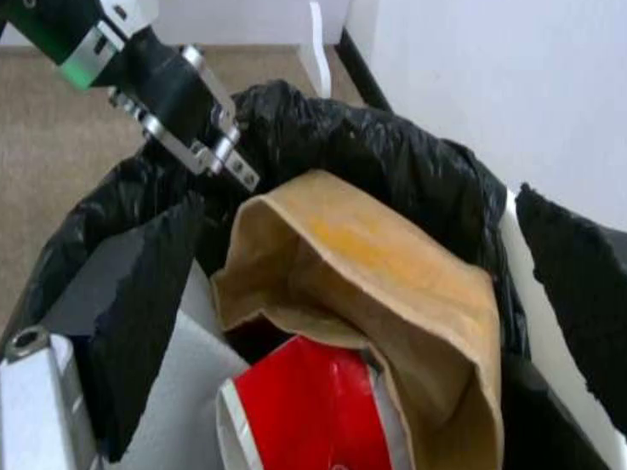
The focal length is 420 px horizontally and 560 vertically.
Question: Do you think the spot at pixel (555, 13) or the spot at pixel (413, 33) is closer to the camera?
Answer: the spot at pixel (555, 13)

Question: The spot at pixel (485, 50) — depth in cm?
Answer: 65.1 centimeters

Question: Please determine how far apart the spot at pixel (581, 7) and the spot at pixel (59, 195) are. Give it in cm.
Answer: 74.6 centimeters

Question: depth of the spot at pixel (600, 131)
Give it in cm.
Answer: 51.5 centimeters

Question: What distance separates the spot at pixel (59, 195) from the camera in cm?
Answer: 61.7 centimeters

